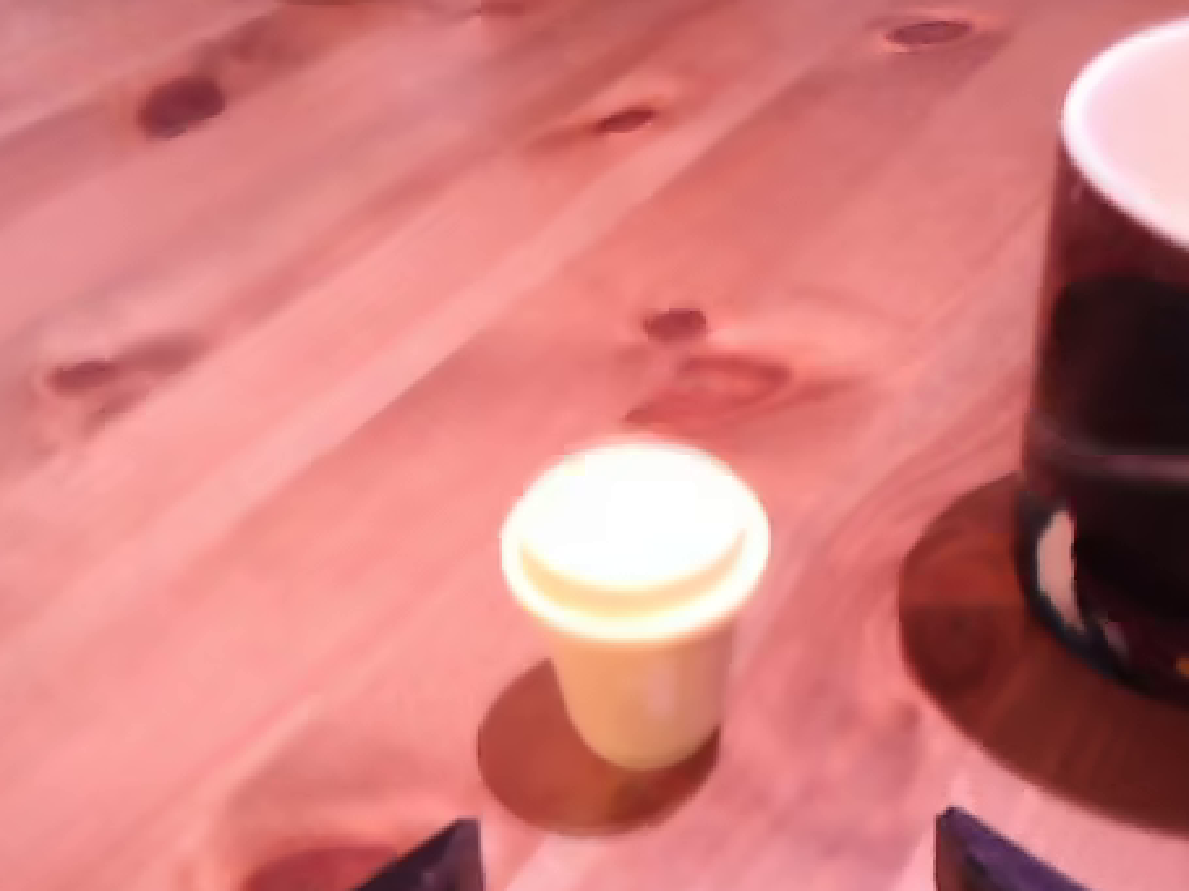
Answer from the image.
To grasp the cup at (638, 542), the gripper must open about 3 centimeters.
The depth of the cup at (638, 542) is 15 centimeters.
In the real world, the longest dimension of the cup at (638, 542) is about 5 centimeters.
